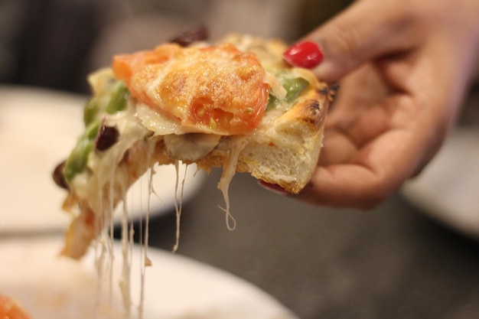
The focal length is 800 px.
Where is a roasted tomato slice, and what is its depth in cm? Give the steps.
Position in the image: (198, 86)
Opposite edges: (112, 66), (267, 102)
Apparent size = √((267 - 112)² + (102 - 66)²) = 159 px
Actual size ≈ 5.5 cm
Depth = focal length × actual size / apparent size = 800 × 5.5 / 159 = 27.7 cm
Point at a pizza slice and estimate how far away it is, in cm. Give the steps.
Position in the image: (191, 124)
Opposite edges: (56, 170), (322, 83)
Apparent size = √((322 - 56)² + (170 - 83)²) = 280 px
Actual size ≈ 9.9 cm
Depth = focal length × actual size / apparent size = 800 × 9.9 / 280 = 28.3 cm
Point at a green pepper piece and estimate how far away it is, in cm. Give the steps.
Position in the image: (81, 151)
Opposite edges: (66, 180), (97, 121)
Apparent size = √((97 - 66)² + (180 - 121)²) = 67 px
Actual size ≈ 2.5 cm
Depth = focal length × actual size / apparent size = 800 × 2.5 / 67 = 29.9 cm
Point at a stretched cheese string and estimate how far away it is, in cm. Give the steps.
Position in the image: (229, 177)
Opposite edges: (228, 229), (236, 137)
Apparent size = √((236 - 228)² + (229 - 137)²) = 92 px
Actual size ≈ 3.2 cm
Depth = focal length × actual size / apparent size = 800 × 3.2 / 92 = 27.8 cm
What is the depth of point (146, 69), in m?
0.286
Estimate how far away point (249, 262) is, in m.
0.414
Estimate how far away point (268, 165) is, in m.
0.279
